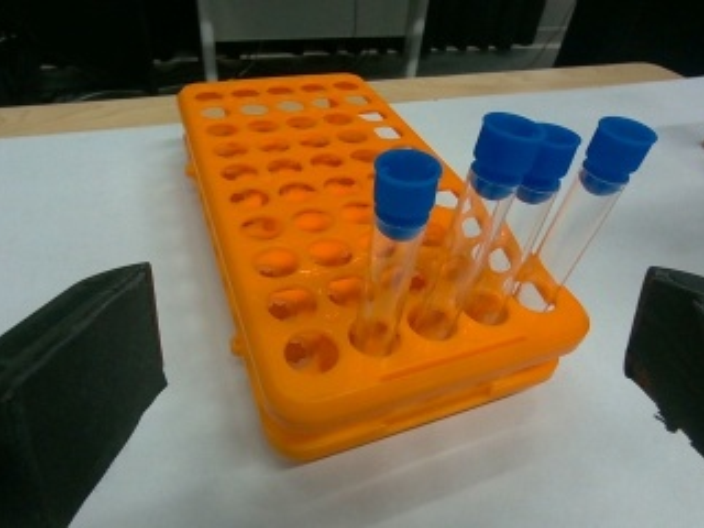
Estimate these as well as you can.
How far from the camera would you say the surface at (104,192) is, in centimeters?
Around 28.9 cm.
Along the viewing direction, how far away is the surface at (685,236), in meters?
It's about 0.312 m away.
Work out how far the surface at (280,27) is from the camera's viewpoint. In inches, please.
63.7 in or so.
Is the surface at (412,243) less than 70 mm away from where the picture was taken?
no
